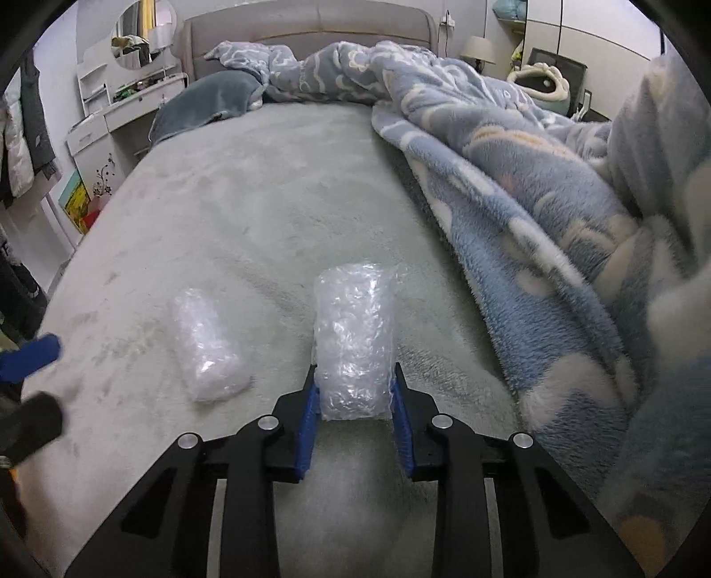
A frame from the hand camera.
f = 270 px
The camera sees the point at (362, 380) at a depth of 9.7 centimeters.
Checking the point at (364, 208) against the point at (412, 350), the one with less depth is the point at (412, 350).
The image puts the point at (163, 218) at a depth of 24.7 centimeters.
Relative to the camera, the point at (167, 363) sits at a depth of 13.5 centimeters.
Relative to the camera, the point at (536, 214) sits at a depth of 13.9 centimeters.
